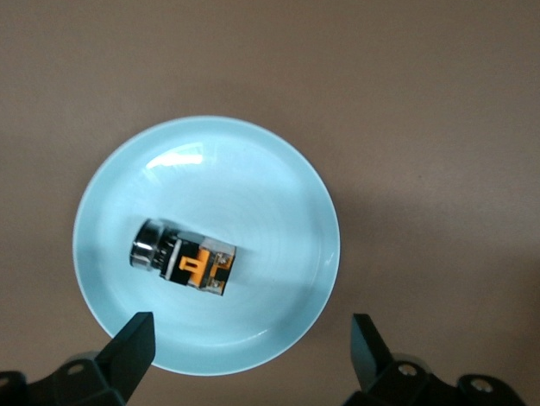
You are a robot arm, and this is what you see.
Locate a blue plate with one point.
x=280, y=174
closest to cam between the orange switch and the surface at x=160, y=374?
The orange switch
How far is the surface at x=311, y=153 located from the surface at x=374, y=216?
71 millimeters
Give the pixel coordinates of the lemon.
Not in view
